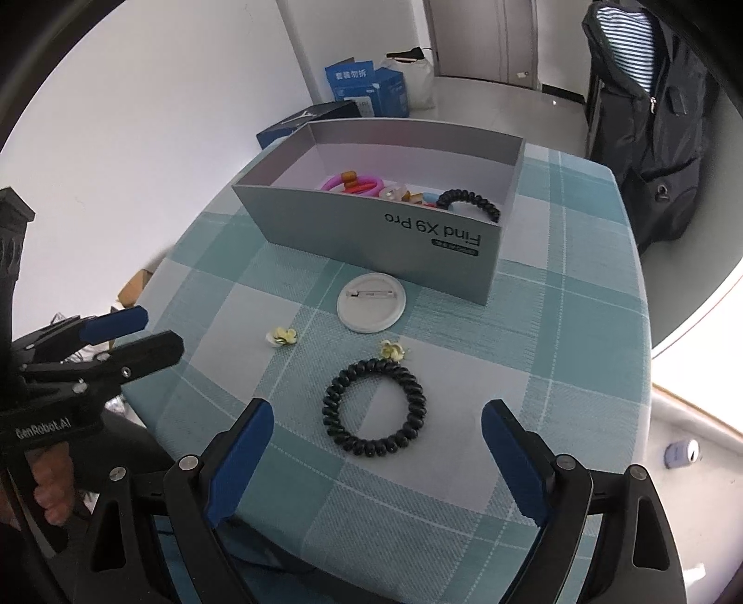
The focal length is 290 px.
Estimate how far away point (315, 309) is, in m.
0.180
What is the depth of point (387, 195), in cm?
19.1
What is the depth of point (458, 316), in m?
0.158
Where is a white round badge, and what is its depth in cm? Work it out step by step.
Pixel: (370, 301)
Edge pixels: (336, 303), (406, 303)
Span in the image = 406 − 336 = 70 px
Real span ≈ 4.3 cm
Distance = focal length × real span ÷ span in the image = 290 × 4.3 ÷ 70 = 17.8 cm
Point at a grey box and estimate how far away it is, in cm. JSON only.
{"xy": [372, 233], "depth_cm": 15.0}
